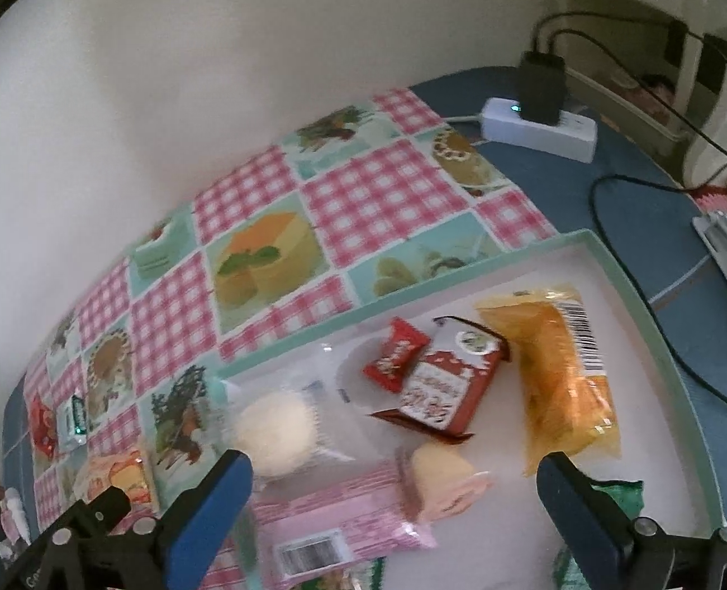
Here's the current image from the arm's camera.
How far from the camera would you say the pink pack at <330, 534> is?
14.1cm.

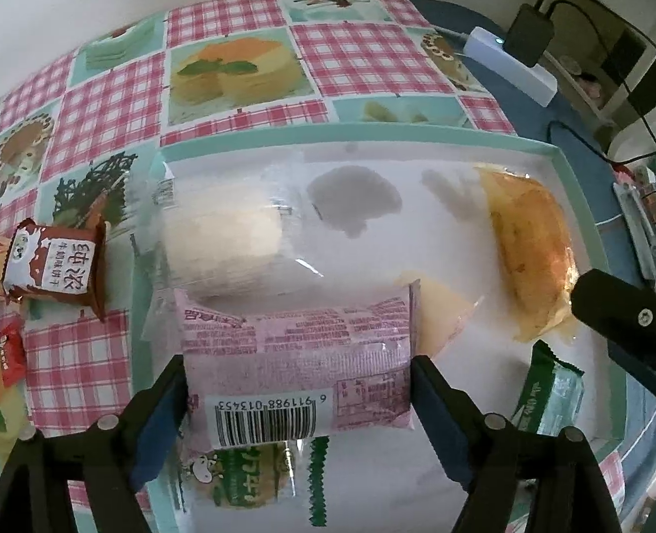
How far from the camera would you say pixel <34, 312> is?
13.4cm.

